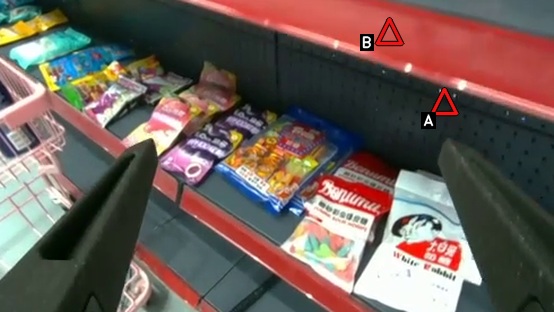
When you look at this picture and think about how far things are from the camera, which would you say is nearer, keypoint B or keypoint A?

keypoint B

